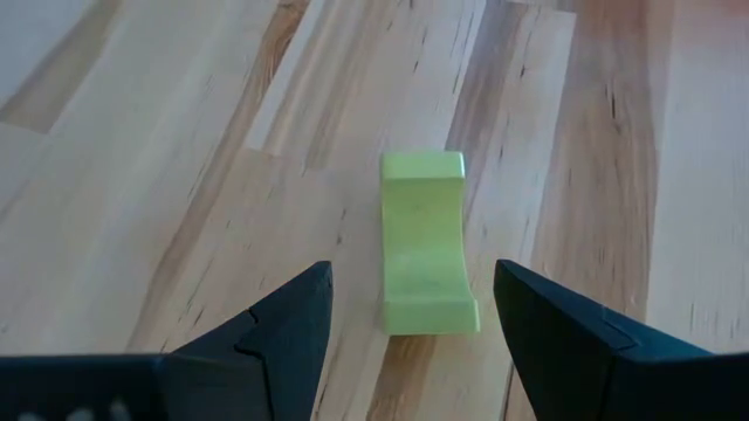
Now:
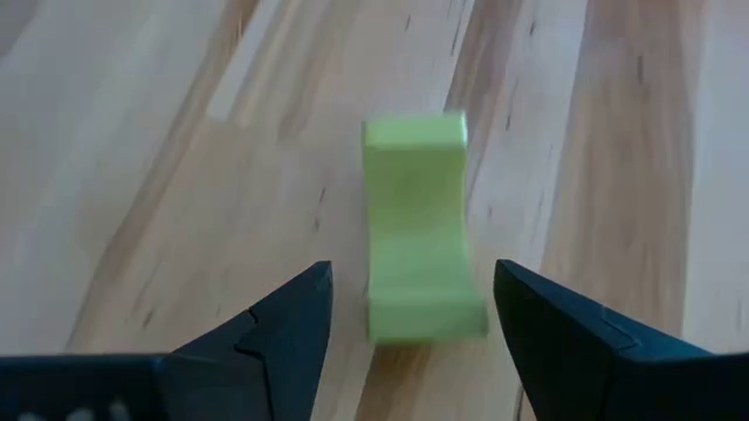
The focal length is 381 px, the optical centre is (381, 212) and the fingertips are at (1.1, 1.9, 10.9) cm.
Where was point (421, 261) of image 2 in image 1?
[427, 271]
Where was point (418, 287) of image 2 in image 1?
[424, 292]
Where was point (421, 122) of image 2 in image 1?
[428, 159]
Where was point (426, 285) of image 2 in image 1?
[431, 291]
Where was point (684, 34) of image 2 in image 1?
[651, 77]
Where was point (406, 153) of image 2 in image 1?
[416, 184]
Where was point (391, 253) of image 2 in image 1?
[401, 264]
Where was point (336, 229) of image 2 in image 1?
[356, 243]
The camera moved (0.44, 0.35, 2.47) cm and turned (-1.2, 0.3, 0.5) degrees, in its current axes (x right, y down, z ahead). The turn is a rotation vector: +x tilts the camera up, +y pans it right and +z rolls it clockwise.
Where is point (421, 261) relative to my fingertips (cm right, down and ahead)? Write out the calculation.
Same point in image 1: (427, 271)
Lens distortion: small
Without the rotation = (427, 271) rotated by (1.2, -0.3, -0.5) degrees = (425, 262)
Parallax in x = 425 − 421 = 4 px, too small to triangulate
Depth ≈ 10.7 cm
Right of the camera = (x − centre x) × depth ÷ focal length = (421 − 381) × 10.7 ÷ 381 = 1.1 cm
Down from the camera = (y − centre y) × depth ÷ focal length = (261 − 212) × 10.7 ÷ 381 = 1.4 cm
Offset = (right, down, depth) − fingertips = (1.1, 1.4, 10.7) − (1.1, 1.9, 10.9) = (0.0, -0.5, -0.2) cm
Is that point where the fingertips would close? yes
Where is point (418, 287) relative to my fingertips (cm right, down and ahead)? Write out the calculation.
Same point in image 1: (424, 292)
Lens distortion: small
Without the rotation = (424, 292) rotated by (1.2, -0.3, -0.5) degrees = (422, 283)
Parallax in x = 422 − 418 = 4 px, too small to triangulate
Depth ≈ 10.0 cm
Right of the camera = (x − centre x) × depth ÷ focal length = (418 − 381) × 10.0 ÷ 381 = 1.0 cm
Down from the camera = (y − centre y) × depth ÷ focal length = (287 − 212) × 10.0 ÷ 381 = 2.0 cm
Offset = (right, down, depth) − fingertips = (1.0, 2.0, 10.0) − (1.1, 1.9, 10.9) = (-0.1, 0.1, -0.9) cm
Is that point where the fingertips would close? yes
